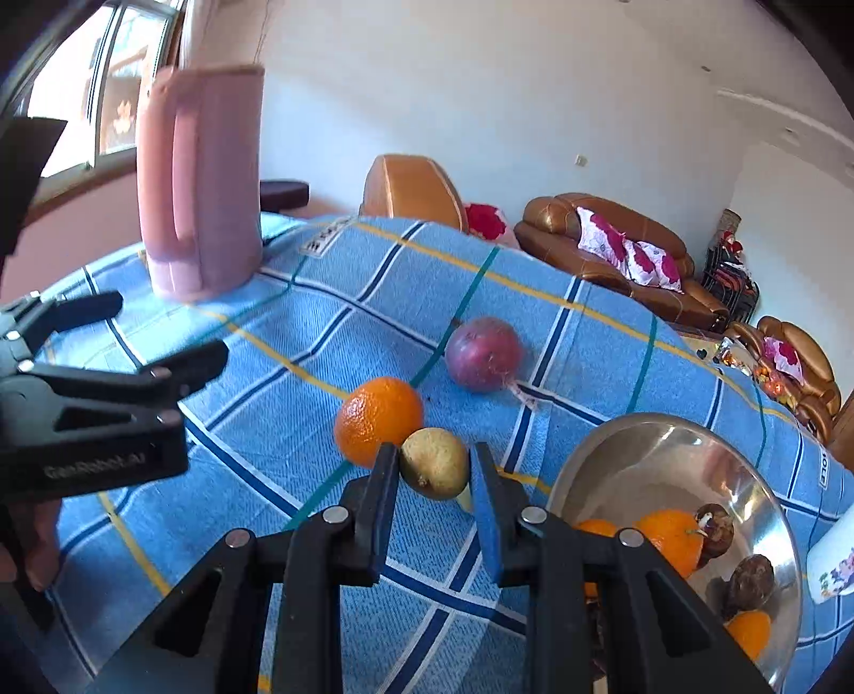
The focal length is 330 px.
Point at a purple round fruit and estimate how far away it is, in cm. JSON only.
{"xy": [483, 354], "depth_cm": 20.1}
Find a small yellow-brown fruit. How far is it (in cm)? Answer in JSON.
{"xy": [435, 463], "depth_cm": 10.8}
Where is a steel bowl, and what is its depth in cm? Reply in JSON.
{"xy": [641, 433], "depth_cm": 17.8}
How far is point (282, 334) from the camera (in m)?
0.236
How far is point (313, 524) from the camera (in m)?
0.069
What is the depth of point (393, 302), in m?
0.271
